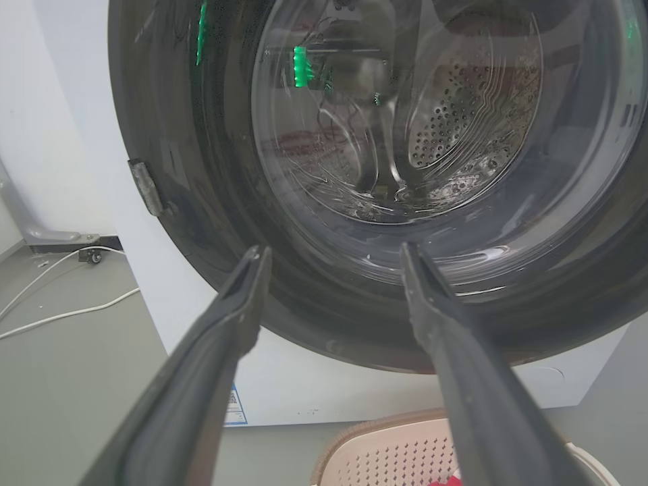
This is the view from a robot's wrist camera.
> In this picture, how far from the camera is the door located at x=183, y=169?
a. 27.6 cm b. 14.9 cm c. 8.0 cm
a. 27.6 cm
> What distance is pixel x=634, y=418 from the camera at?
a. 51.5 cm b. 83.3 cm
a. 51.5 cm
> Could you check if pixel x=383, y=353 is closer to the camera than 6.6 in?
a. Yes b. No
b. No
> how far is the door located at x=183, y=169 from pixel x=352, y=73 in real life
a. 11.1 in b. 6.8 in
b. 6.8 in
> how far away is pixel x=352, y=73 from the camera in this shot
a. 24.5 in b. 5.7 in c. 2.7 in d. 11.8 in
d. 11.8 in
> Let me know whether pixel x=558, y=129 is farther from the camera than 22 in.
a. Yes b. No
b. No
